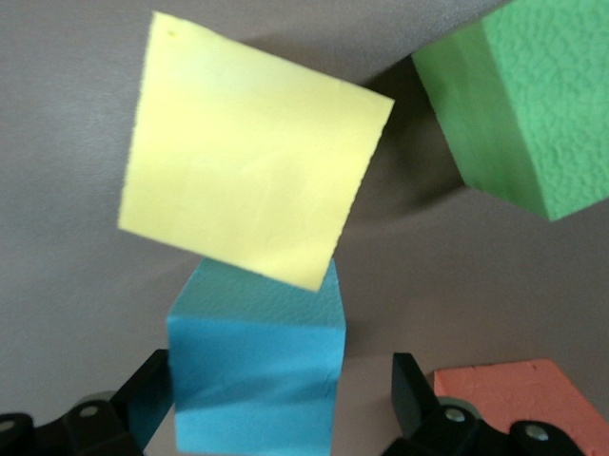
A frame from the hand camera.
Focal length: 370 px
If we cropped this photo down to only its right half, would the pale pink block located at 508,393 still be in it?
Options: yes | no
yes
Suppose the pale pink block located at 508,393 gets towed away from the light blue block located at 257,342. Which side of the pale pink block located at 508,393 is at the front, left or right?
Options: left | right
right
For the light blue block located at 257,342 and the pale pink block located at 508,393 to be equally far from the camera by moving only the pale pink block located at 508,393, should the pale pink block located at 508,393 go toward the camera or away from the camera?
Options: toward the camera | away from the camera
toward the camera
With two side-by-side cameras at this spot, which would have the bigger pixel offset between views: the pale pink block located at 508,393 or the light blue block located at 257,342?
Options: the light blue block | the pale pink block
the light blue block
